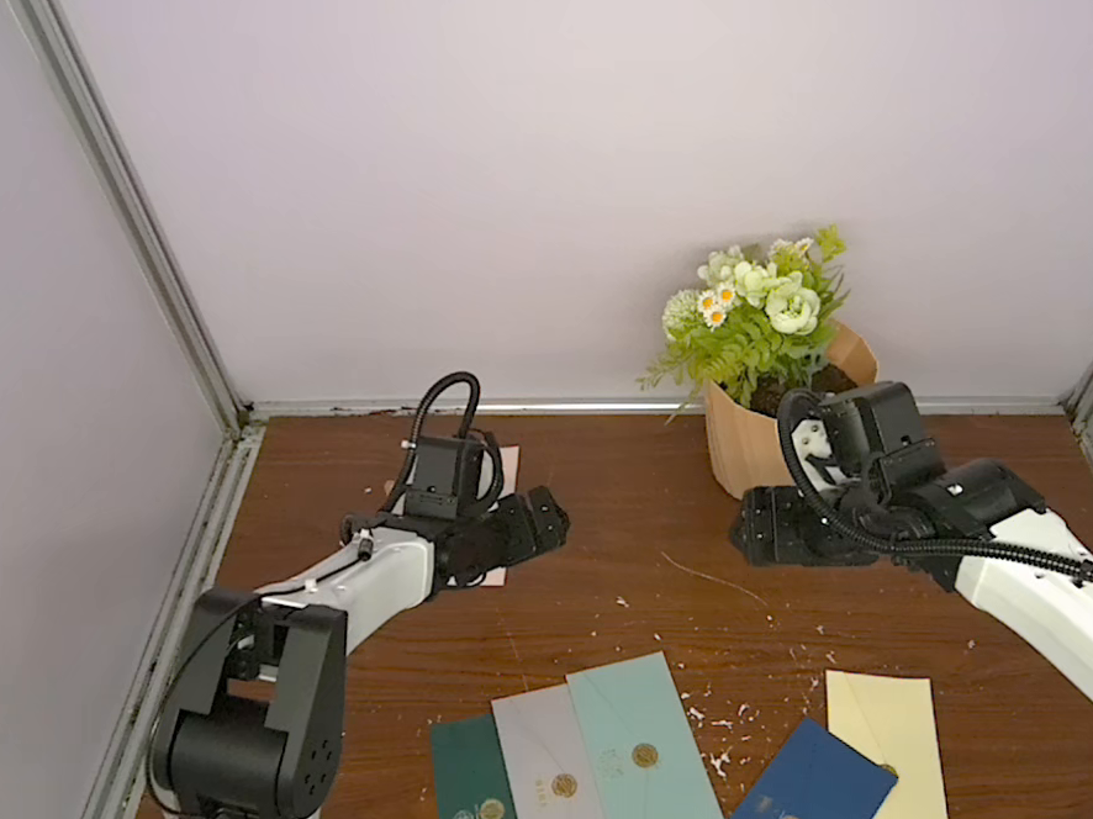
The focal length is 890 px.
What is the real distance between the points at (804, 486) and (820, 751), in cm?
33.2
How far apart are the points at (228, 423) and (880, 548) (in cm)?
97.5
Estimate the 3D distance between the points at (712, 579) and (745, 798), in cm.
26.5
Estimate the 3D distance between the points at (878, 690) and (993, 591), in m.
0.442
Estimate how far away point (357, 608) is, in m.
0.608
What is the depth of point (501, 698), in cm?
96.0
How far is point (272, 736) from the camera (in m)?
0.524
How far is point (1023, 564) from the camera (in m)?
0.529
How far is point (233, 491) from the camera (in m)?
1.186
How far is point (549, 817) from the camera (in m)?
0.880
